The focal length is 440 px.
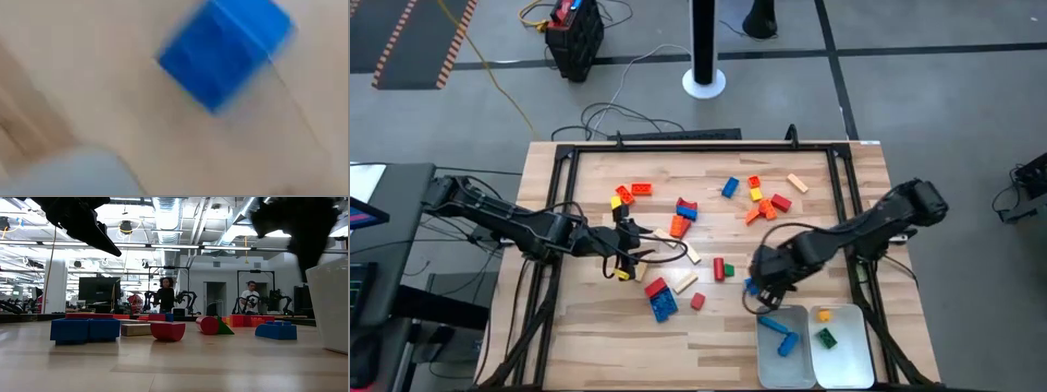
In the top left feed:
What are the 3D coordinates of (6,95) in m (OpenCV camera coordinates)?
(-0.075, 0.000, 0.213)

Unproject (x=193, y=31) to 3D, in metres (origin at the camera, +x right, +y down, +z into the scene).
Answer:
(0.008, -0.024, 0.170)

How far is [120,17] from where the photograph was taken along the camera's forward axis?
19.5 centimetres

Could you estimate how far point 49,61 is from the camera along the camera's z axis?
205mm

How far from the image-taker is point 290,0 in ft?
0.583

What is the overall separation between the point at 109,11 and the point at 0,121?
0.074 meters

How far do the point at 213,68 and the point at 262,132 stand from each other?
0.133 feet

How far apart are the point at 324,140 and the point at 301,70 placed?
0.032m

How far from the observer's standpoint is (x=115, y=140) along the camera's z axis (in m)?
0.205

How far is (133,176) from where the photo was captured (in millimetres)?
205

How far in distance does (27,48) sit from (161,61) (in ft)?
0.220

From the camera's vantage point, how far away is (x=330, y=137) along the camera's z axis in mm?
183

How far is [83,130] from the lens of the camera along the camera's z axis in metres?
0.208

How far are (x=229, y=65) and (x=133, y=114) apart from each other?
5.5 cm

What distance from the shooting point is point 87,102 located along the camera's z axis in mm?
205

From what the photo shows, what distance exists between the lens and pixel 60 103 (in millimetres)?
208

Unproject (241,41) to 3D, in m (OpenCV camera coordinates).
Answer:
(0.026, -0.021, 0.164)

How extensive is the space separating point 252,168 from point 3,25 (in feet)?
0.413
